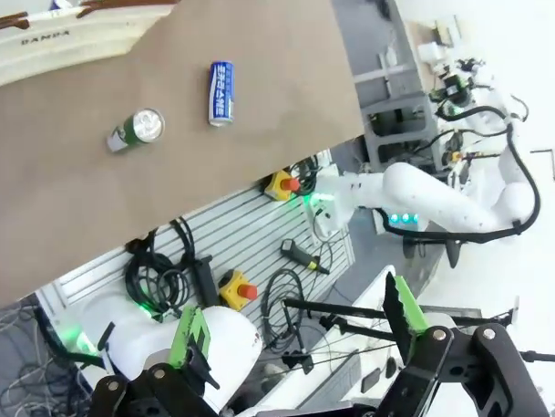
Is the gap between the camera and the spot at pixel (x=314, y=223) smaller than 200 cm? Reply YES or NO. YES
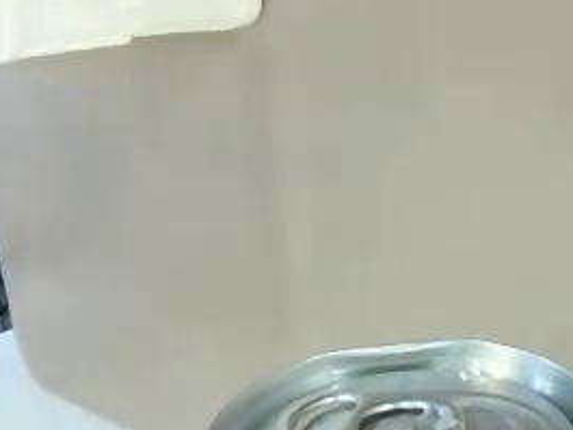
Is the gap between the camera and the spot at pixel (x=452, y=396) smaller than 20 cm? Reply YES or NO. YES
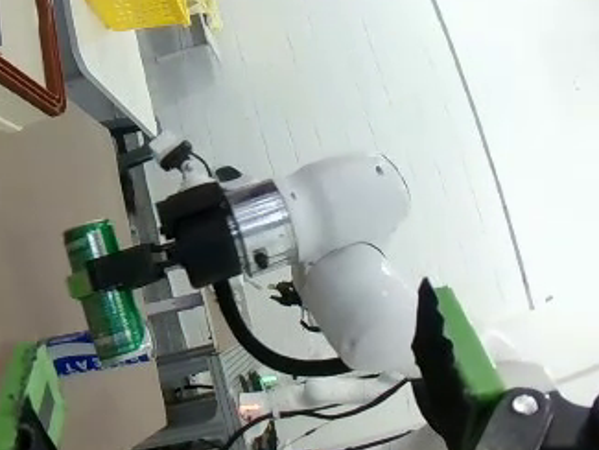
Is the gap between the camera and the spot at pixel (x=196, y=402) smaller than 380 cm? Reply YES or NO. YES
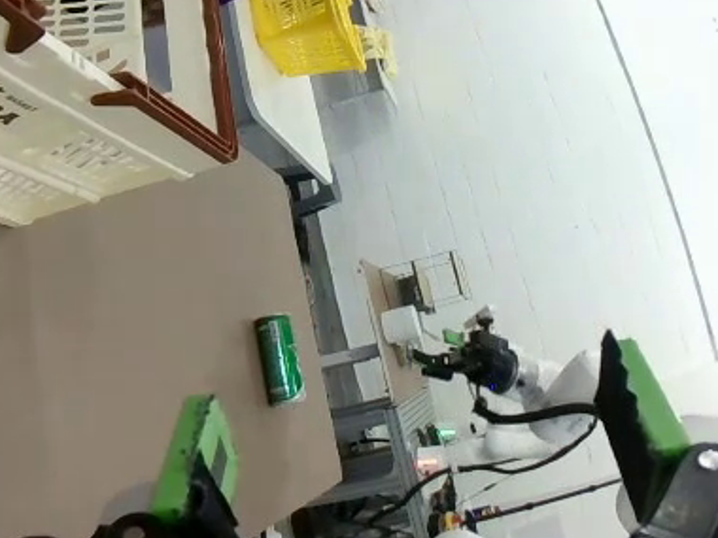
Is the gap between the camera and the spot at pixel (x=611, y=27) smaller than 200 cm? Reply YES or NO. NO
